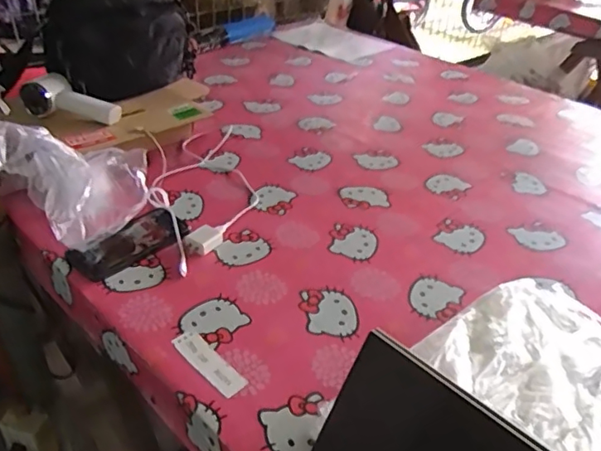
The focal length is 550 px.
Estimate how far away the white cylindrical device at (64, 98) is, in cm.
90.5
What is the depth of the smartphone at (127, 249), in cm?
77.1
